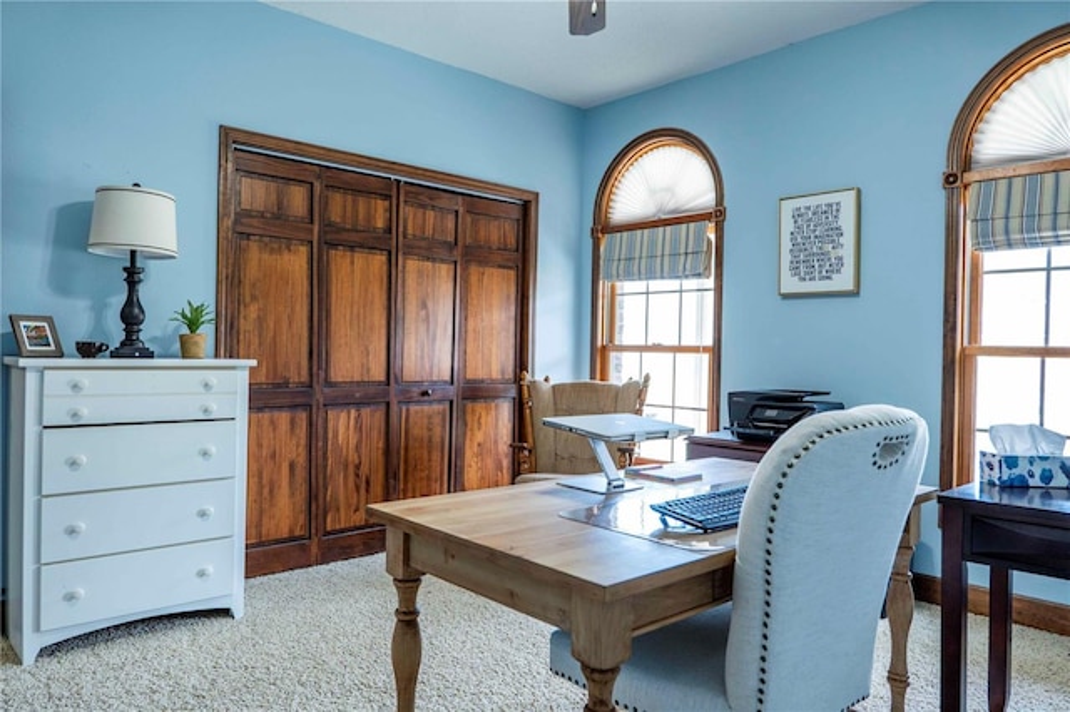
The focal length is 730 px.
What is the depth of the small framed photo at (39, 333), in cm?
280.7
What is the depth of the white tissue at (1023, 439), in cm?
211.1
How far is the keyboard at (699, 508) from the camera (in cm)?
174.5
